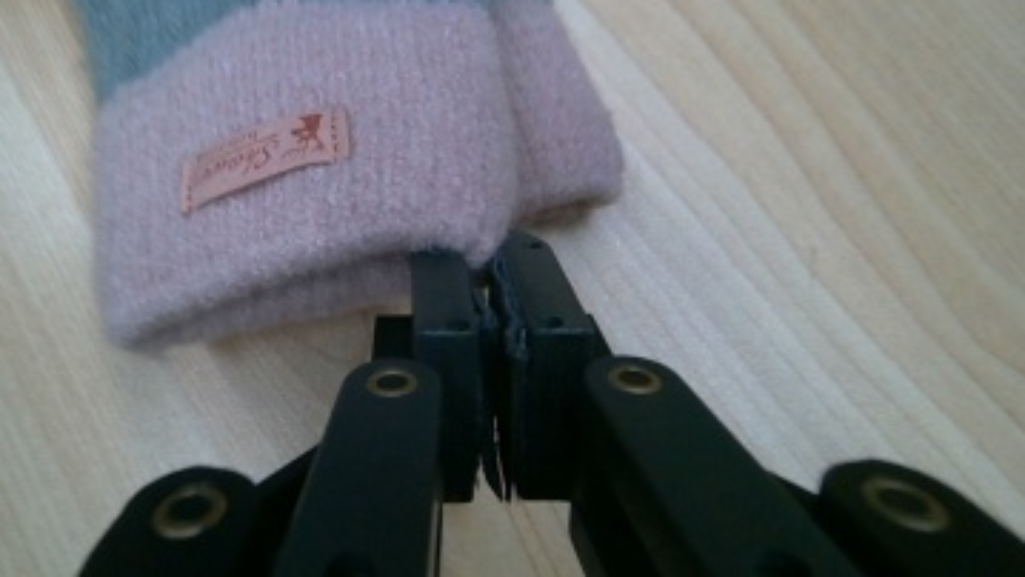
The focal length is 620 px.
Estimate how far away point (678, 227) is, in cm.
14.7
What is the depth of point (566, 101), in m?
0.136
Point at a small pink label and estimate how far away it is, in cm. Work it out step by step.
Location: (261, 158)
Edges: (180, 185), (347, 126)
Span in pixels = √((347 − 180)² + (185 − 126)²) = 177 px
Physical span ≈ 3.4 cm
Depth = focal length × physical span ÷ span in pixels = 620 × 3.4 ÷ 177 = 11.9 cm
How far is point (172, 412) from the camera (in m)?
0.130
